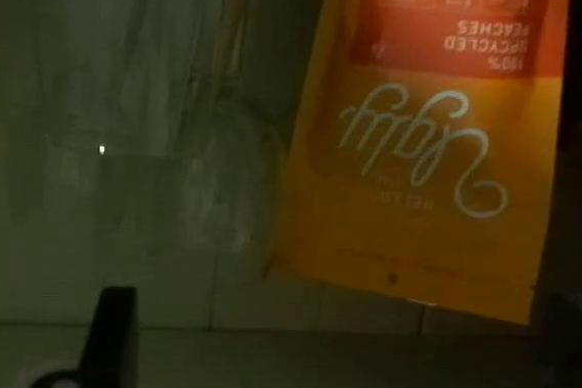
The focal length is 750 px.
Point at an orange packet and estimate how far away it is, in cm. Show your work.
Pixel: (422, 155)
Endpoints: (303, 89), (555, 134)
Size in pixels = sqrt((555 - 303)^2 + (134 - 89)^2) = 256 px
Actual size: about 12.4 cm
Depth = focal length * actual size / size in pixels = 750 * 12.4 / 256 = 36.3 cm
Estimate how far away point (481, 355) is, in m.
0.549
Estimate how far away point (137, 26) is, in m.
0.295
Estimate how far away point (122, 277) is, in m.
0.504
